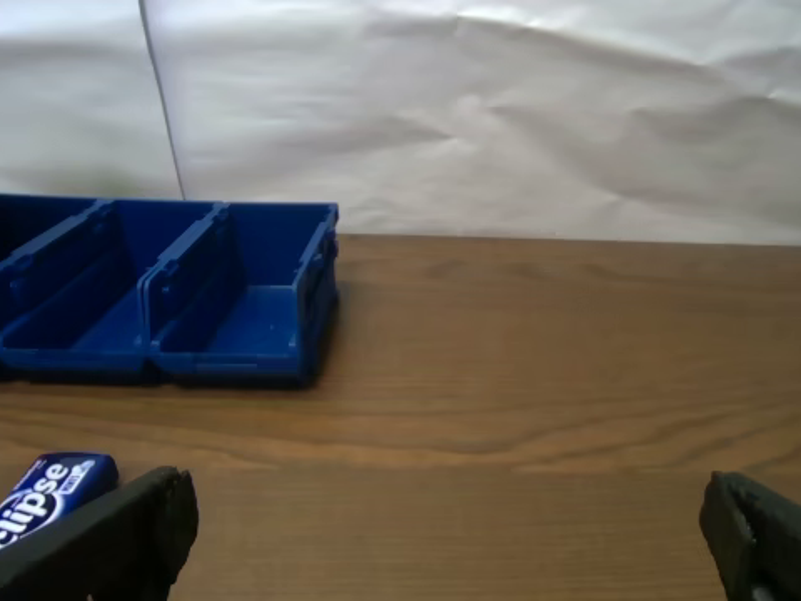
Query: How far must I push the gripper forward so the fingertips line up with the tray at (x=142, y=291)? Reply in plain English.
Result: The tray at (x=142, y=291): 228mm.
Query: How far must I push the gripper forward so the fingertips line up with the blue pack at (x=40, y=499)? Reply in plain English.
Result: The blue pack at (x=40, y=499): 108mm.
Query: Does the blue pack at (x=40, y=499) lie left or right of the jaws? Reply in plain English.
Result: Left, judging by the image.
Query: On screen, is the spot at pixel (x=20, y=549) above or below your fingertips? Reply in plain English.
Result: In the 2D image, the spot at pixel (x=20, y=549) is below the fingertips.
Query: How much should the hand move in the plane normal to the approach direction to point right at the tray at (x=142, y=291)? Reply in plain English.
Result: To line the gripper up with the tray at (x=142, y=291) in its own frame, it should move 200mm left and 80mm down.
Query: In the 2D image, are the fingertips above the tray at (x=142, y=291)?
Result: No.
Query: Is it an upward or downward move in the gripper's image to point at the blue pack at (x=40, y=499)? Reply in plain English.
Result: Head down to aim at the blue pack at (x=40, y=499).
